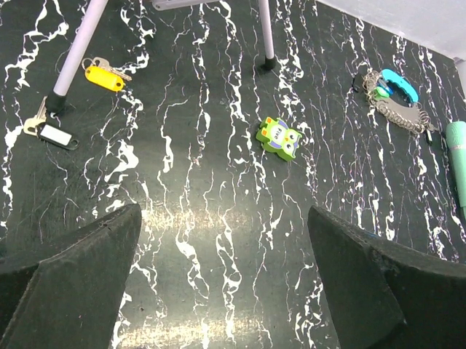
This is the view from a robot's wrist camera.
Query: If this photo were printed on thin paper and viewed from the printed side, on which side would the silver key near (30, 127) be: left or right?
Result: Left
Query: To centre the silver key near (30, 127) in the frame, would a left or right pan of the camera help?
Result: Left
